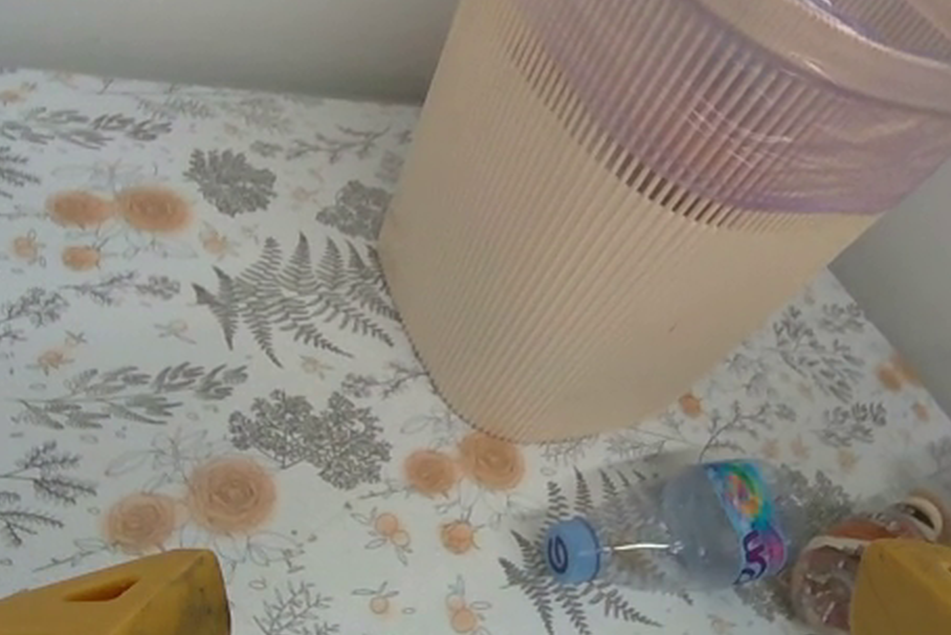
Rotate the picture 270 degrees clockwise. Does the blue cap near 570,539 end up above or below the bottle near 721,524?
a: below
b: above
a
Which half, bottom or top, does the bottle near 721,524 occupy after the frame is given a three-quarter turn anticlockwise?
a: bottom
b: top
a
